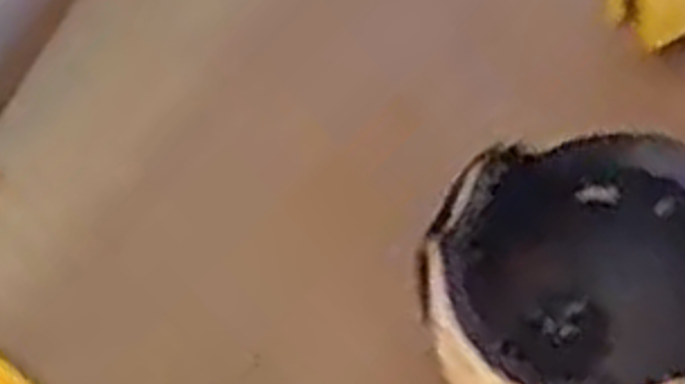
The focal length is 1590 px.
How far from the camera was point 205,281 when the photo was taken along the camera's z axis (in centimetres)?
113.5

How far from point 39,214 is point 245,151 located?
15.3cm

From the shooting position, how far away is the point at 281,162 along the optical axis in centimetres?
114.3

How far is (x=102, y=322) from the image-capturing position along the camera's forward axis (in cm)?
111.5

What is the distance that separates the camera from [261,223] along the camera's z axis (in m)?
1.142

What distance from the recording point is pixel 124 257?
1114 millimetres

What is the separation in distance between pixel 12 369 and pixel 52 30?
27.9 cm

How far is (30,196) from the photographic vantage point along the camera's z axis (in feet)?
3.643

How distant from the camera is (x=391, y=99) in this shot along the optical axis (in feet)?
3.865

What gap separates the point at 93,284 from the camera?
1.107 metres

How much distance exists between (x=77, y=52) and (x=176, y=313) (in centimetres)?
22.8

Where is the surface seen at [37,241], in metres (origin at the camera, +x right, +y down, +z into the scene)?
(-0.214, 0.034, 1.104)

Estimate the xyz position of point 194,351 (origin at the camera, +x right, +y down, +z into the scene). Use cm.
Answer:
(-10.7, 11.5, 114.4)

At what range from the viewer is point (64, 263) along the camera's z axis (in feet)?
3.623

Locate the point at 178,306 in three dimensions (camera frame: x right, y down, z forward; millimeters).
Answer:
(-117, 82, 1130)
